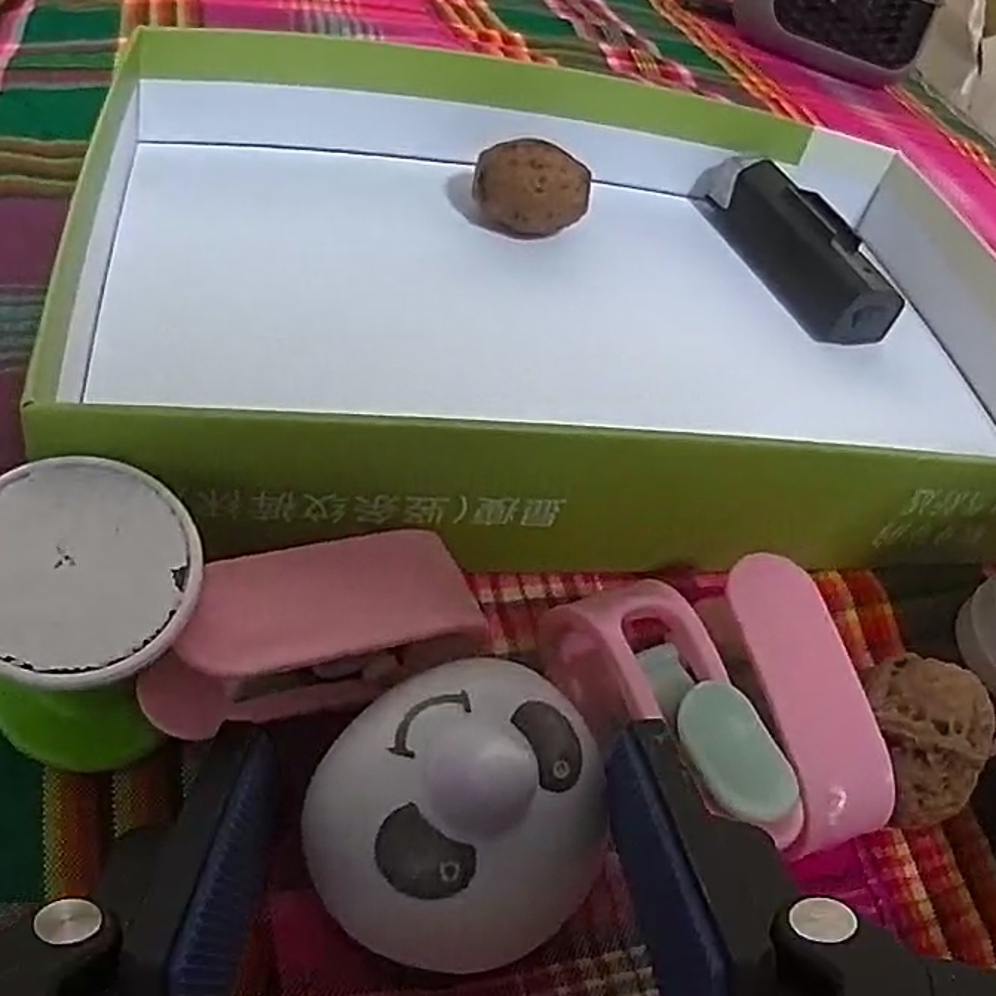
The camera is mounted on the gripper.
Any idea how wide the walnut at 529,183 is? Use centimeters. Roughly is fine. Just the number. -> 3
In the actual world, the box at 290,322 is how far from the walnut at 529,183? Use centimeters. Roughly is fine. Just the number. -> 7
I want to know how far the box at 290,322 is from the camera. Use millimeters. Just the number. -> 186
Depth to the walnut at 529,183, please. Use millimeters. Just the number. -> 210
